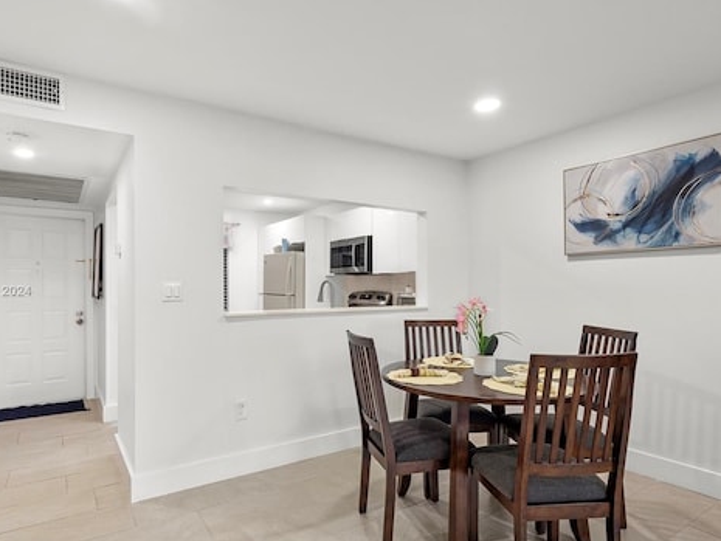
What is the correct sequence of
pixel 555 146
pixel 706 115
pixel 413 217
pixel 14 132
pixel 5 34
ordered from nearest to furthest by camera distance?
pixel 5 34 → pixel 14 132 → pixel 706 115 → pixel 555 146 → pixel 413 217

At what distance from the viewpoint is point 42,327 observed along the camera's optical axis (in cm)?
429

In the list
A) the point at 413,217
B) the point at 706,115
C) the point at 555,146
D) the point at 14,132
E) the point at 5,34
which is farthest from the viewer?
the point at 413,217

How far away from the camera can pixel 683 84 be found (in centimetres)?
272

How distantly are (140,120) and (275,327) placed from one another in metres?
1.50

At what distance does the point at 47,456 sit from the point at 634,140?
179 inches

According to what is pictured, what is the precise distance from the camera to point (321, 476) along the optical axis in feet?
9.05

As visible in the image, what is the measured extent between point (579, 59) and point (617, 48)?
166mm

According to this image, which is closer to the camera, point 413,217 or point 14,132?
point 14,132

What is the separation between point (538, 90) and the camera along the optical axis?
8.98 feet

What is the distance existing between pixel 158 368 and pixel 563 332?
2.87m

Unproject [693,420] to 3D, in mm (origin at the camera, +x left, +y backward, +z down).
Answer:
(-1977, -2752, 905)

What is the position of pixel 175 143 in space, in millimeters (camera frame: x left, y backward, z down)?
(1109, -2605, -755)

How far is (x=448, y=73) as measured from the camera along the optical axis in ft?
8.17

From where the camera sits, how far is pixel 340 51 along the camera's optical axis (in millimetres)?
2221

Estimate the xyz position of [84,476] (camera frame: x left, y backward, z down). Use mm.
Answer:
(1776, -2652, 1325)

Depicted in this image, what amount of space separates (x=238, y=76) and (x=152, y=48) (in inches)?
17.9

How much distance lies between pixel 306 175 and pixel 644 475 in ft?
9.79

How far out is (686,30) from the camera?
2163mm

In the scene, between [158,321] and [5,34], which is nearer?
[5,34]

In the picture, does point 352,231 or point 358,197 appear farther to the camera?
point 352,231

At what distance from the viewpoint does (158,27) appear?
194 centimetres

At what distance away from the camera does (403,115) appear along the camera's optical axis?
305 cm
